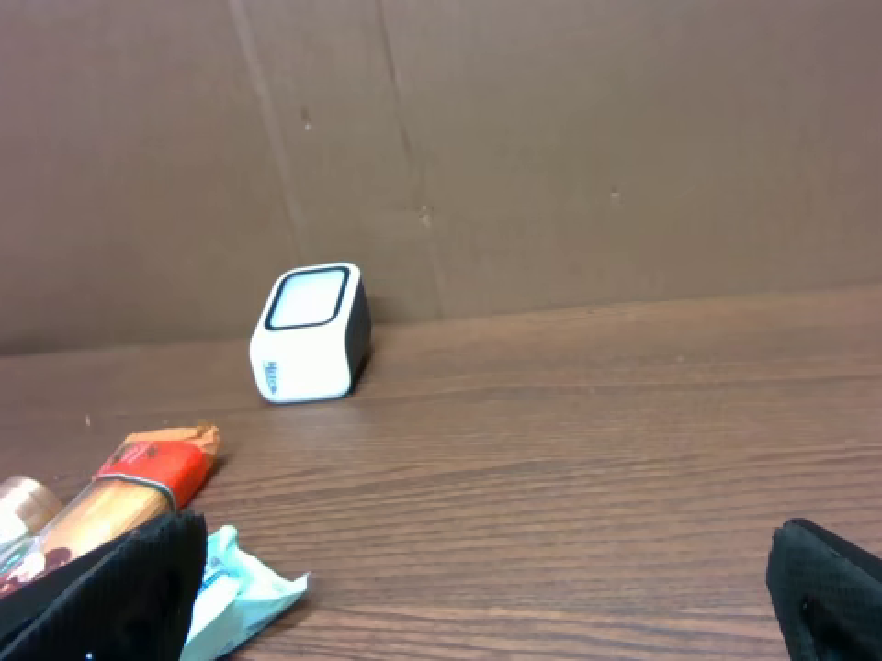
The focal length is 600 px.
After swapping the teal packet at (245, 595) with the gold cap at (21, 494), is the gold cap at (21, 494) on the left or right side of the teal packet at (245, 595), as seen by the camera?

Right

Would a sideways shift to the camera's left take the gripper away from or toward the teal packet at (245, 595)?

Toward

For 'the gripper does not have the gold cap at (21, 494) on its ___ side' to be accurate in the camera view, which word goes in the blank, right or left?

Right

